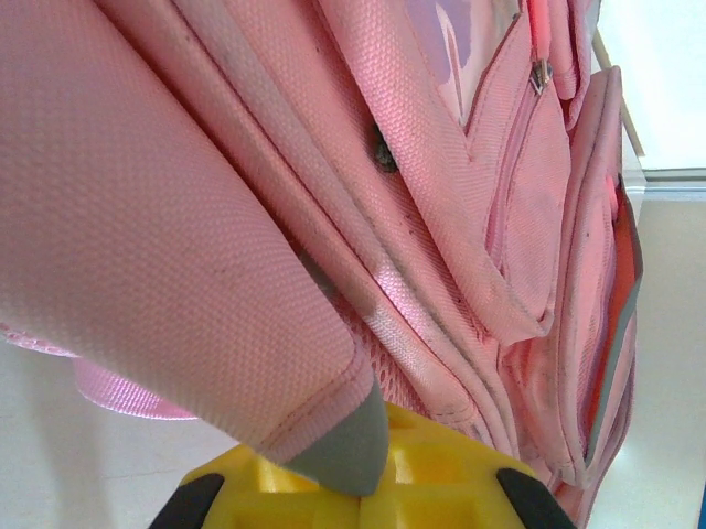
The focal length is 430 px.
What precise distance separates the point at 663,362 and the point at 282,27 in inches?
30.10

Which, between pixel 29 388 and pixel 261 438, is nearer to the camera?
pixel 261 438

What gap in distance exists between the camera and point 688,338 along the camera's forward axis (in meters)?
0.638

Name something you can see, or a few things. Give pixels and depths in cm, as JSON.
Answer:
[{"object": "backpack", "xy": [221, 198], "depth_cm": 6.7}]

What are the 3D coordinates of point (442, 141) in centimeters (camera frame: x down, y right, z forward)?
(-3.4, 2.5, 12.2)

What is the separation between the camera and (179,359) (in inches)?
2.38

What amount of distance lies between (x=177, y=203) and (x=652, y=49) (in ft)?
1.917

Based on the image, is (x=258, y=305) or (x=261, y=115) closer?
(x=258, y=305)

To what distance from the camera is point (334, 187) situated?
3.95 inches

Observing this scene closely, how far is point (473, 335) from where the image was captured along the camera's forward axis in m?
0.143

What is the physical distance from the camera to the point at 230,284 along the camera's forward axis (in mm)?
63

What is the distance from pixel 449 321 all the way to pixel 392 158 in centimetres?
5.1

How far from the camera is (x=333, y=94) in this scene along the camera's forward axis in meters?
0.103

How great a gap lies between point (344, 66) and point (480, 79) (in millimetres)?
79

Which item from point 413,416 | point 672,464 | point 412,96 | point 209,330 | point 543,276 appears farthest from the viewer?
point 672,464

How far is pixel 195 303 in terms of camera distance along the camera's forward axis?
0.060 m

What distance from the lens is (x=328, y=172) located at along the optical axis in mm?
99

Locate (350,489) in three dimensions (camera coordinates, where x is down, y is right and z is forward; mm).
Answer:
(31, -1, 59)
